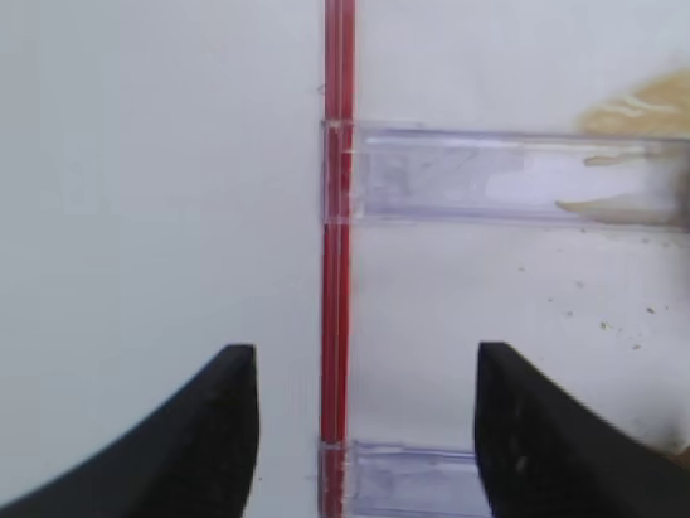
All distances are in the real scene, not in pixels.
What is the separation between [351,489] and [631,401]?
0.411 ft

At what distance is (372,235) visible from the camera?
240 millimetres

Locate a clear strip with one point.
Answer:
(514, 173)

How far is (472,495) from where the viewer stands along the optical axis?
0.274m

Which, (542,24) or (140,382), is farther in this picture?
(140,382)

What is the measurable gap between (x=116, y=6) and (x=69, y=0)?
0.056 ft

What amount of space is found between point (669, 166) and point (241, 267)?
0.544 ft

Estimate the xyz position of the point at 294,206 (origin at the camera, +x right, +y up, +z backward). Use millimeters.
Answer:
(-20, 21, -239)

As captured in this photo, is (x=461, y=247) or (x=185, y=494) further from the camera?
(x=461, y=247)

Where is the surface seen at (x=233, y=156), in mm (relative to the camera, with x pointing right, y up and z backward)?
(-42, 39, -236)

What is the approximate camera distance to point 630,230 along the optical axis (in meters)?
0.229

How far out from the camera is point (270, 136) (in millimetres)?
232

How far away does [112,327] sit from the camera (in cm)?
26.4

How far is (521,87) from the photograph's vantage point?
217mm

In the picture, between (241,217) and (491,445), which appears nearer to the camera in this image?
(491,445)

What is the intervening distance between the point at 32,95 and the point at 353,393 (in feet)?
0.563

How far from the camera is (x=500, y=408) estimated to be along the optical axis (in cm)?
10.2

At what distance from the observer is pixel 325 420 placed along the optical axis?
26.9cm
